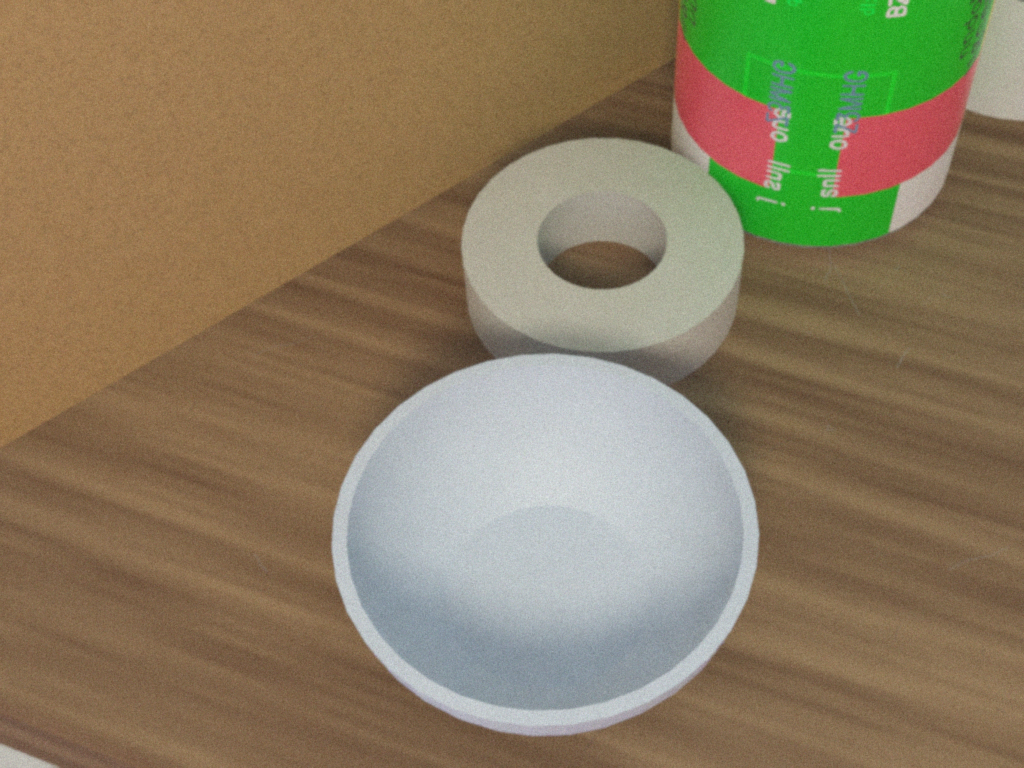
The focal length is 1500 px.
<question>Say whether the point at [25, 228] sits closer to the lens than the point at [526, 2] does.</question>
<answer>yep</answer>
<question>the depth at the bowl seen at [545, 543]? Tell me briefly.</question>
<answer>33.6 cm from the camera.</answer>
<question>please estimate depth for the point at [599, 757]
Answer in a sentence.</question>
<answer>The point at [599, 757] sits about 31.0 cm away.</answer>
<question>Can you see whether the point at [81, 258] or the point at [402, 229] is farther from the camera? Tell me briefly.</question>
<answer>The point at [402, 229], I'd say.</answer>
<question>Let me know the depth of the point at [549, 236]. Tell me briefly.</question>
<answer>Roughly 38.1 cm from the viewpoint.</answer>
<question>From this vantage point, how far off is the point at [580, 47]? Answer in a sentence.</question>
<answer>Its depth is about 40.1 cm.</answer>
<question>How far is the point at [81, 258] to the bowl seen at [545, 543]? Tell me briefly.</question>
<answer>Just about 12.3 cm.</answer>
